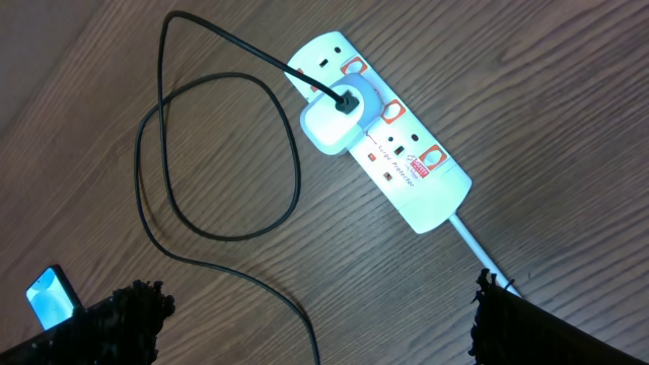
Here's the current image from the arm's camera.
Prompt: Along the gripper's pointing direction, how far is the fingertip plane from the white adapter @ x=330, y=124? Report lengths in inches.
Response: 7.7 inches

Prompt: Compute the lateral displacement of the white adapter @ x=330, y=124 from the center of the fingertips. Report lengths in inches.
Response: right: 0.2 inches

